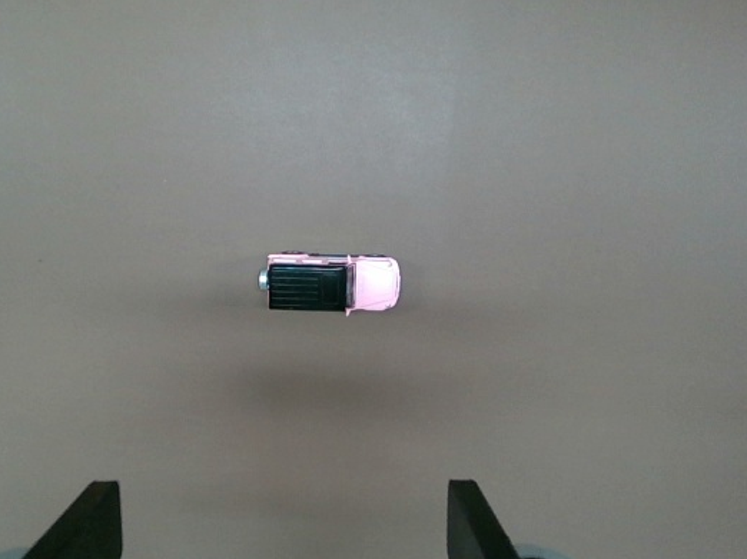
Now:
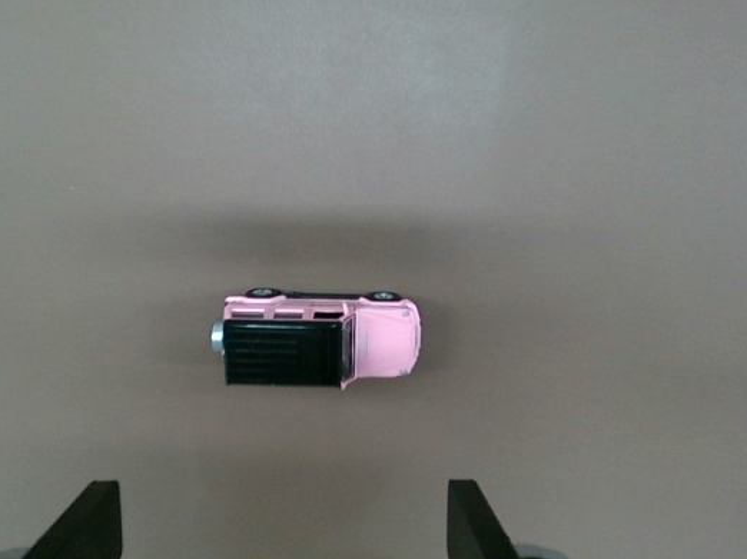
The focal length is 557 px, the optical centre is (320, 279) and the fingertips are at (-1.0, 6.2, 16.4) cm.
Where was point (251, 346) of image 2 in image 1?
[286, 281]
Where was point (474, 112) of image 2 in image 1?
[435, 133]
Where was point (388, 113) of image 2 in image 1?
[378, 134]
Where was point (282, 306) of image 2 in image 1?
[306, 259]
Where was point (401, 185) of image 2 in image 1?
[387, 181]
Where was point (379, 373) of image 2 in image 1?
[372, 306]
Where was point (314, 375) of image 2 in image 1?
[328, 303]
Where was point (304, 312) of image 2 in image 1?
[321, 262]
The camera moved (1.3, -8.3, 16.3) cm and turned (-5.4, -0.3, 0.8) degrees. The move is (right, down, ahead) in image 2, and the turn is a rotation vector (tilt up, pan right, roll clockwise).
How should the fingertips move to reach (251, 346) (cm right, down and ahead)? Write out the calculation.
In image 1: (286, 281)
Lens distortion: small
Without the rotation = (286, 281) rotated by (5.4, 0.3, -0.8) degrees = (288, 229)
Disparity in y = 229 − 346 = -117 px
Pixels from centre = 229 − 279 = -50 px
Depth = (focal length × move down − pixels from centre × move ahead) / disparity = (557 × (-8.3) − (-50) × 16.3) / (-117) = (-4623.1 − (-815)) / (-117) = -3808.1 / (-117) = 32.5 cm
Right of the camera = (x − centre x) × depth / focal length = (251 − 320) × 32.5 / 557 = -4.0 cm
Down from the camera = (y − centre y) × depth / focal length = (346 − 279) × 32.5 / 557 = 3.9 cm
From the fingertips = (right, down, depth) − fingertips = (-4.0, 3.9, 32.5) − (-1.0, 6.2, 16.4) = (-3.0, -2.3, 16.1) cm
Between the fingers? no
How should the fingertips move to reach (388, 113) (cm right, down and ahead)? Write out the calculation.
In image 1: (378, 134)
Lens distortion: small
Without the rotation = (378, 134) rotated by (5.4, 0.3, -0.8) degrees = (380, 75)
Disparity in y = 75 − 113 = -38 px
Pixels from centre = 75 − 279 = -204 px
Depth = (focal length × move down − pixels from centre × move ahead) / disparity = (557 × (-8.3) − (-204) × 16.3) / (-38) = (-4623.1 − (-3325.2)) / (-38) = -1297.9 / (-38) = 34.2 cm
Right of the camera = (x − centre x) × depth / focal length = (388 − 320) × 34.2 / 557 = 4.2 cm
Down from the camera = (y − centre y) × depth / focal length = (113 − 279) × 34.2 / 557 = -10.2 cm
From the fingertips = (right, down, depth) − fingertips = (4.2, -10.2, 34.2) − (-1.0, 6.2, 16.4) = (5.2, -16.4, 17.8) cm
Between the fingers? no
